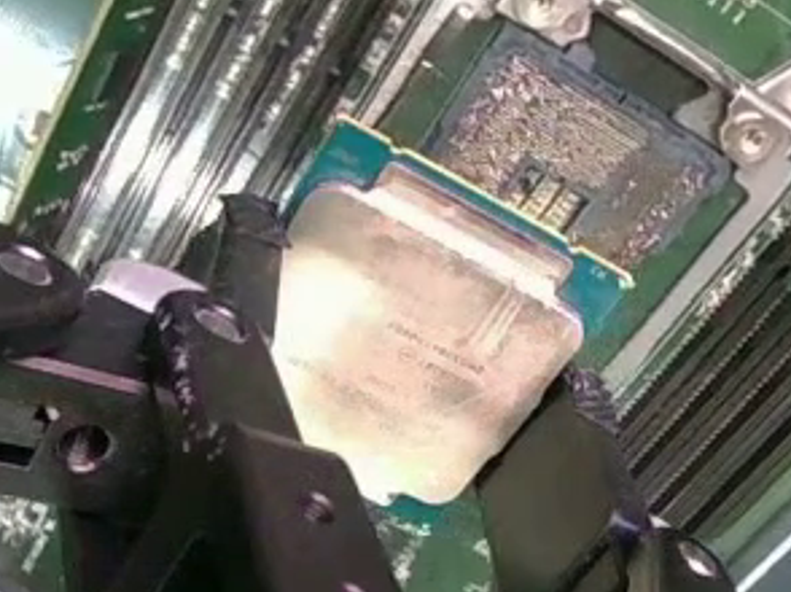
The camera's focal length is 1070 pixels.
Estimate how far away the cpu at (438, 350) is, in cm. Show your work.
True size ≈ 4.1 cm
Edges: (284, 259), (534, 407)
Size in the image = √((534 − 284)² + (407 − 259)²) = 291 px
Distance = focal length × true size / size in the image = 1070 × 4.1 / 291 = 15.1 cm
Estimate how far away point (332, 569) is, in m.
0.080
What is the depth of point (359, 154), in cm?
13.3
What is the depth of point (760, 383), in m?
0.223
